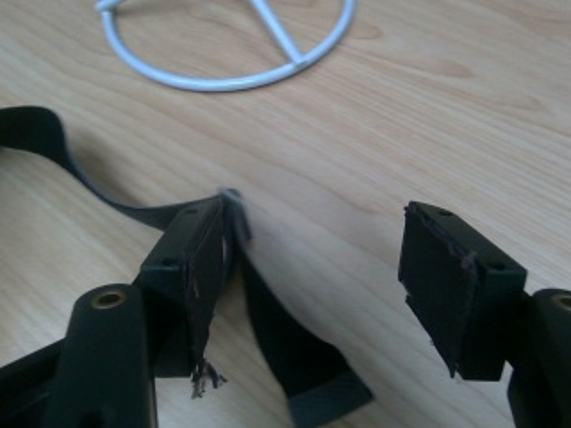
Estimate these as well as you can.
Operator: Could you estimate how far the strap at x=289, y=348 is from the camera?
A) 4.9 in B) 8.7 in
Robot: A
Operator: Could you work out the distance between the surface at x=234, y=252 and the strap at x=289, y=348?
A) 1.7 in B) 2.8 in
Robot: A
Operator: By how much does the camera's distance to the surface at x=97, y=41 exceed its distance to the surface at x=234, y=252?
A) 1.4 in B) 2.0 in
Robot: B
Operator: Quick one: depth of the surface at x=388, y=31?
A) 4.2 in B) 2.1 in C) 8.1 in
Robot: C
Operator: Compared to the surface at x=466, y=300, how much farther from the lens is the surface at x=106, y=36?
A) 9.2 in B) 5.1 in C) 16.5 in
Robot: B
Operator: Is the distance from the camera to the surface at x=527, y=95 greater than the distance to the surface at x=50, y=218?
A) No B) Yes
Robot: B
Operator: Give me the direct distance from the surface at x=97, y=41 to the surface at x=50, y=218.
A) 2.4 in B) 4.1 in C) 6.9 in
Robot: B
